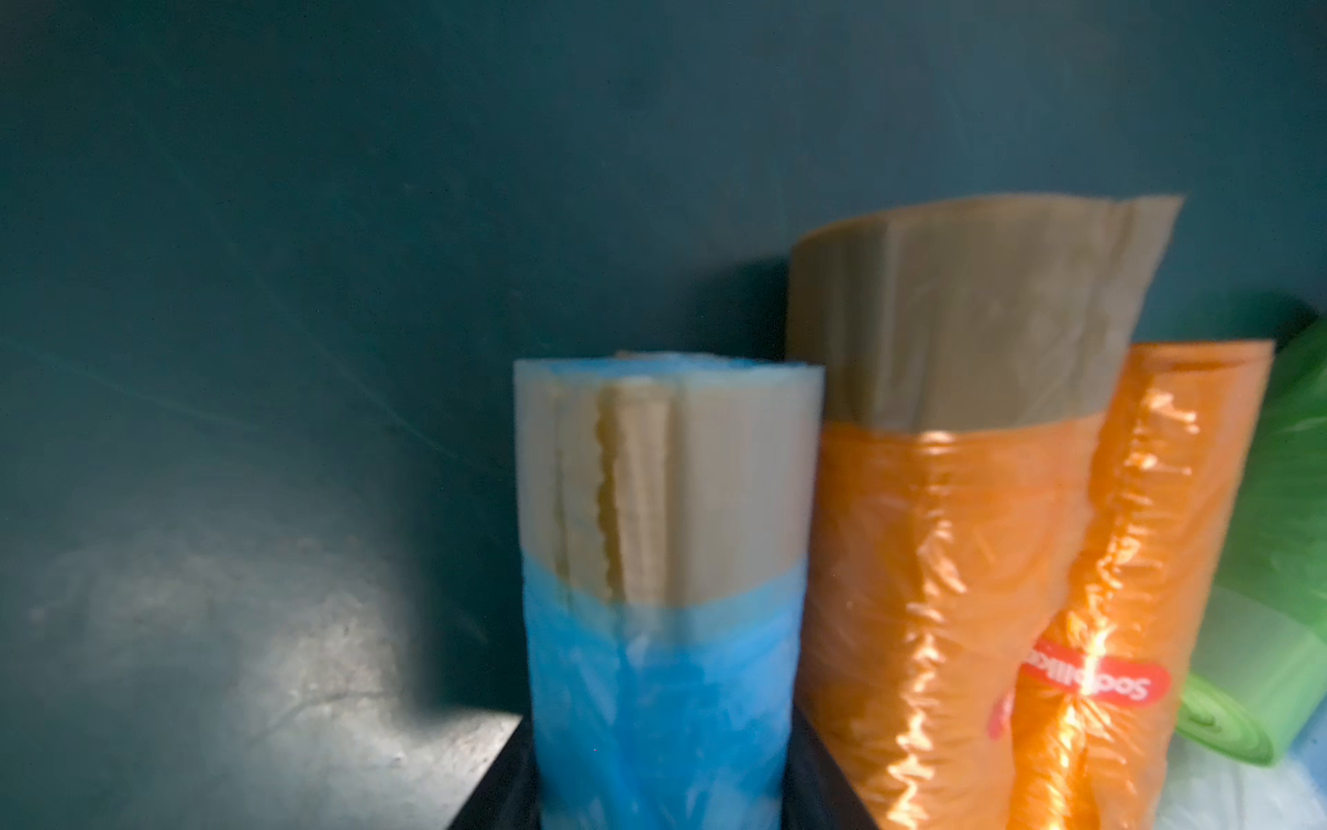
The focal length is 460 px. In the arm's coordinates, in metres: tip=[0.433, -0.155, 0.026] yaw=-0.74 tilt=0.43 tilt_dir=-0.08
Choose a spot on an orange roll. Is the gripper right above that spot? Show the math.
Orange roll: pixel (1108, 661)
Spot straight below the gripper: (640, 672)
Gap right in the image ≈ 0.085 m
Gap up in the image ≈ 0.010 m
Image right, in the arm's axes = (cos(yaw), sin(yaw)) = (cos(-0.74), sin(-0.74)) = (0.738, -0.674)
Image up, in the arm's axes = (-sin(yaw), cos(yaw)) = (0.674, 0.738)
Move = gap right × image right + gap up × image up = 0.085 × (0.738, -0.674) + 0.010 × (0.674, 0.738) = (0.069, -0.050) m
Goal = tip + move = (0.433, -0.155) + (0.069, -0.050) = (0.502, -0.205) m
Distance to move = √(0.069² + (-0.050)²) = 0.085 m
Lined up (within 0.02 m)? 0.085 ≥ 0.02, so no
